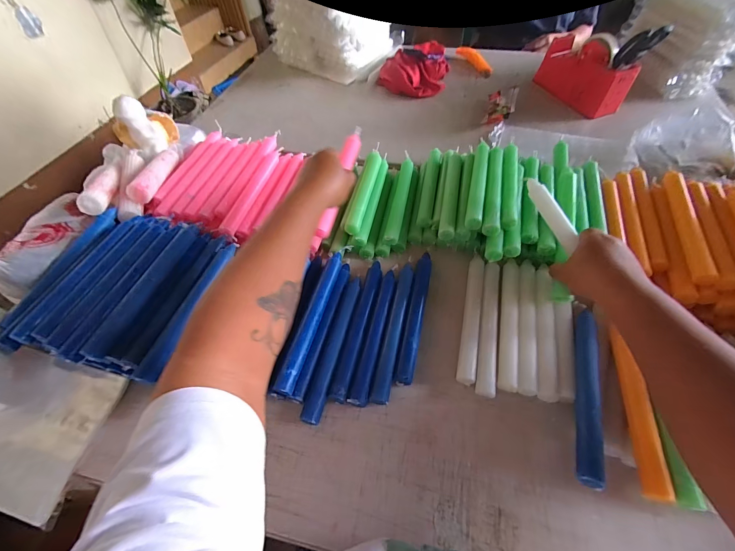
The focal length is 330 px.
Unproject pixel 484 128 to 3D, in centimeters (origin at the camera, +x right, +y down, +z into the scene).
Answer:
(25.7, -32.2, 71.9)

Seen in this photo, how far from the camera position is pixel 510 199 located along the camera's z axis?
0.48m

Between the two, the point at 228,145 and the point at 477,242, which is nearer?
the point at 477,242

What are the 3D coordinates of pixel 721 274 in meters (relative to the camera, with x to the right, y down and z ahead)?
(0.410, -0.001, 0.381)

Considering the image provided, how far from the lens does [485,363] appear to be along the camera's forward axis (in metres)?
0.40

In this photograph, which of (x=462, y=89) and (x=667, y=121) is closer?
(x=667, y=121)

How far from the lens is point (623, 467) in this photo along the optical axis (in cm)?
33.8

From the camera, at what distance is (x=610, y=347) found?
386 millimetres

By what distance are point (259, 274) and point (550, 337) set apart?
35.8cm

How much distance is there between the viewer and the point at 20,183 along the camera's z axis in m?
1.50

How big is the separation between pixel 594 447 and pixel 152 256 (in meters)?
0.56

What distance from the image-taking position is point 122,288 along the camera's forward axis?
0.41 meters

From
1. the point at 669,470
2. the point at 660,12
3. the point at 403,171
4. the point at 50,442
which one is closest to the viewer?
the point at 669,470

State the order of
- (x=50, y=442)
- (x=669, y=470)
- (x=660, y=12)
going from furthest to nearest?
1. (x=660, y=12)
2. (x=50, y=442)
3. (x=669, y=470)

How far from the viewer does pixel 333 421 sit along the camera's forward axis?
386mm

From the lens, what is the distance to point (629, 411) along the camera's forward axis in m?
0.35

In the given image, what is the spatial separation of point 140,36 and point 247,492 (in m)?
2.42

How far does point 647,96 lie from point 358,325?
947 mm

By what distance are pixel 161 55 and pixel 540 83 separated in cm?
209.0

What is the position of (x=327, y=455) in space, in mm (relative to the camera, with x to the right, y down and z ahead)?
(-44, 200, 366)

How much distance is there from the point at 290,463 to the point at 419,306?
0.794 ft

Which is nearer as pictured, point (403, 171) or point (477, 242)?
point (477, 242)

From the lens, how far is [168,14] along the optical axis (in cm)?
185.9
